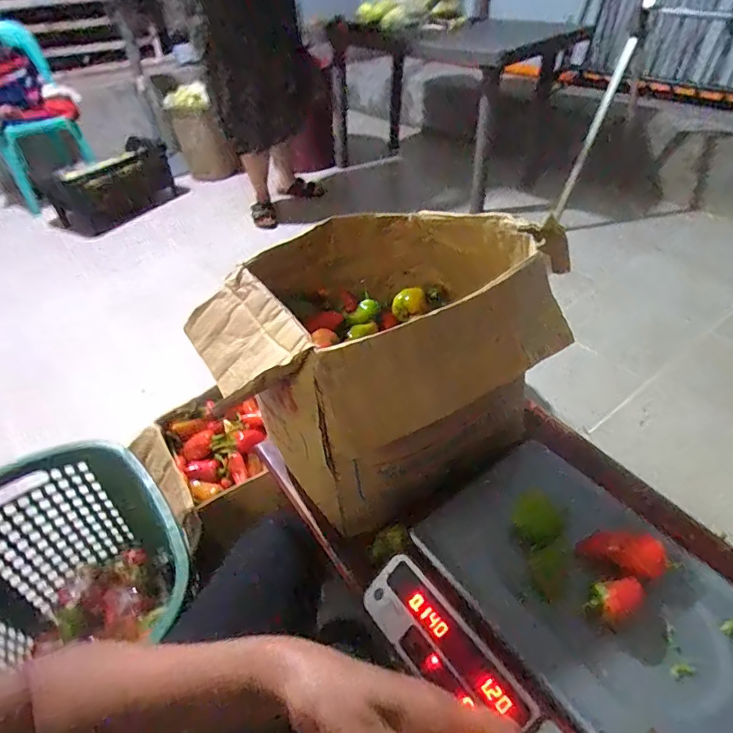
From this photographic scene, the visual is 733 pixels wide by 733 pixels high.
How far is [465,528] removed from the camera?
0.558 metres

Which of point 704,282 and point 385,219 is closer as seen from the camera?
point 385,219

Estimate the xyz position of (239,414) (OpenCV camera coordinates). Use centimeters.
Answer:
(-26.7, 10.2, 99.6)

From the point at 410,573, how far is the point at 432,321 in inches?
11.70

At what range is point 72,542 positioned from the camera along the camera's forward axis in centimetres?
91.2

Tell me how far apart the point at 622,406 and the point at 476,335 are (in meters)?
1.075

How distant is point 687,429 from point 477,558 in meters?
1.111

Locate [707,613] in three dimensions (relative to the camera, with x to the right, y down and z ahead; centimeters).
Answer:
(34.0, 24.6, 47.3)

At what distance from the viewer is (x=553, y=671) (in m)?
0.458

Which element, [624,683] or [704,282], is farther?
[704,282]

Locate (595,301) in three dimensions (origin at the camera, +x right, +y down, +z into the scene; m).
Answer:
(0.841, -0.238, 1.743)

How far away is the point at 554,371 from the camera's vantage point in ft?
4.805

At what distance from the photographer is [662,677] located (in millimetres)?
442

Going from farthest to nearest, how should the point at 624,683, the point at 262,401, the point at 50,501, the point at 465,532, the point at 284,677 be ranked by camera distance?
the point at 50,501, the point at 262,401, the point at 465,532, the point at 624,683, the point at 284,677

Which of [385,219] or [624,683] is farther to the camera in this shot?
[385,219]

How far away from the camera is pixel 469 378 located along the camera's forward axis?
54.1cm

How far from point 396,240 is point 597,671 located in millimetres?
614

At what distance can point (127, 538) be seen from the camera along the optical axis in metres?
0.957

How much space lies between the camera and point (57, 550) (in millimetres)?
899

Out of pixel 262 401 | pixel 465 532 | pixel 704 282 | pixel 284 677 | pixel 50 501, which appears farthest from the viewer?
pixel 704 282

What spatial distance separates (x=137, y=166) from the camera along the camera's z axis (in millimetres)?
2478

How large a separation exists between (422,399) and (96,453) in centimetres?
61.4

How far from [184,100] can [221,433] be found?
2.125m
